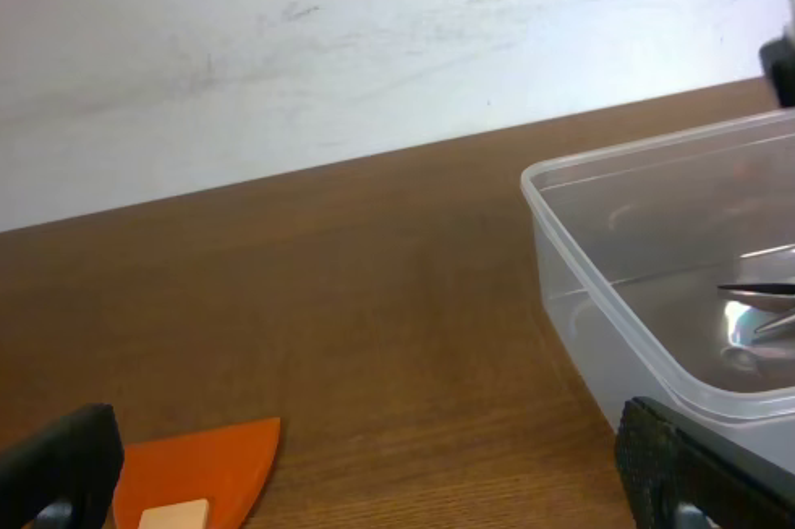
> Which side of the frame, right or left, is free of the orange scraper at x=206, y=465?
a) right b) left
a
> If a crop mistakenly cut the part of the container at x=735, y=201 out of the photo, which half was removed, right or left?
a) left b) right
b
